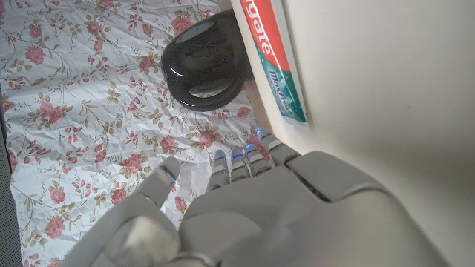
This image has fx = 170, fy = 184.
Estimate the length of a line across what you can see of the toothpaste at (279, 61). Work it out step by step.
Real span ≈ 2.9 cm
Opposite edges: (264, 66), (292, 57)
Apparent span = √((292 − 264)² + (66 − 57)²) = 29 px
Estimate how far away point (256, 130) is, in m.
0.554
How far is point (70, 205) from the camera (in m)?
0.541
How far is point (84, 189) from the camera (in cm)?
53.8
